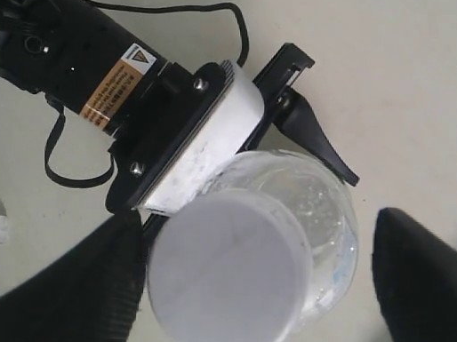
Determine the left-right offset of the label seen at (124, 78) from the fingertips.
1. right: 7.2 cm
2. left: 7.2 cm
2
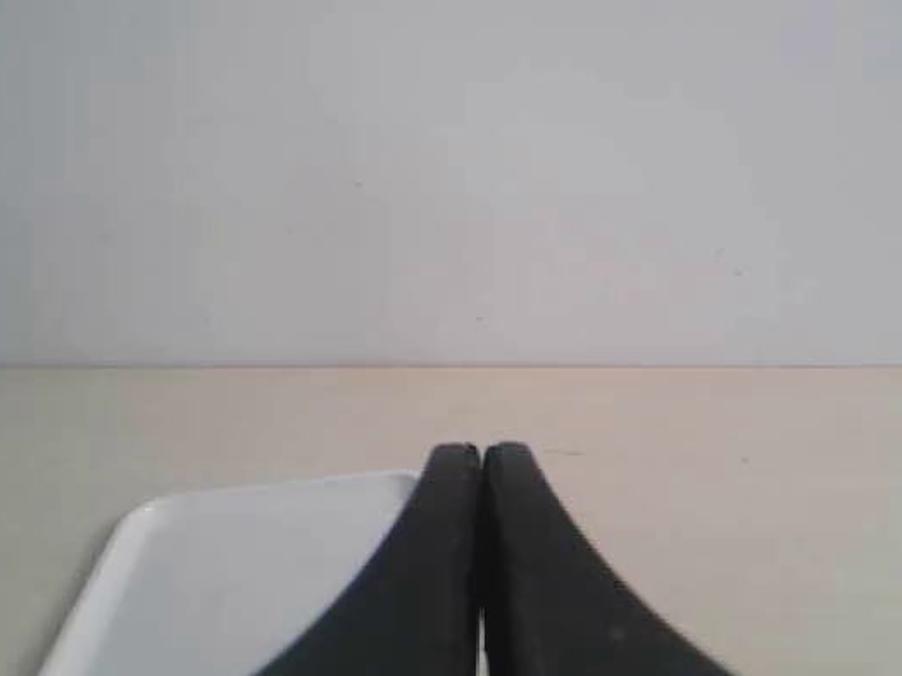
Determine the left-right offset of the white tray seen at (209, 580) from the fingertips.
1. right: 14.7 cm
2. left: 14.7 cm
2
